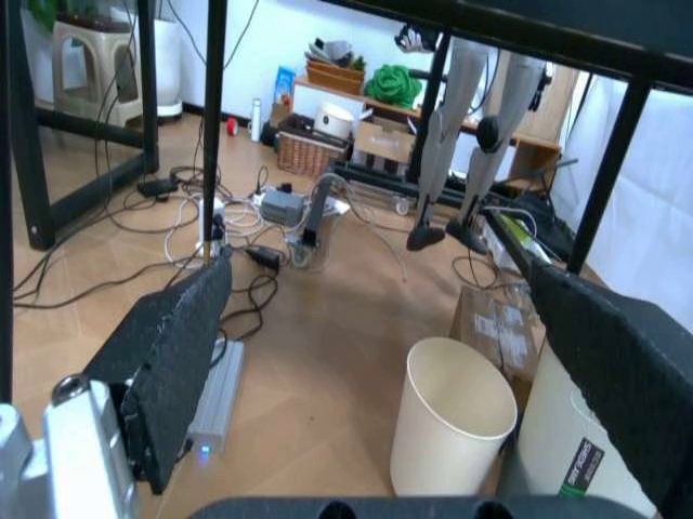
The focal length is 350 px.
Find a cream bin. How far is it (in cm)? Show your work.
Position in the image: (449, 427)
Opposite edges: (399, 412), (511, 431)
Size in the image = √((511 - 399)² + (431 - 412)²) = 114 px
Real size ≈ 21.9 cm
Distance from the camera = focal length × real size / size in the image = 350 × 21.9 / 114 = 67.2 cm
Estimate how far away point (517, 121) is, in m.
1.21
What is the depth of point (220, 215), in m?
1.31
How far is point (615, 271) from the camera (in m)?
1.69
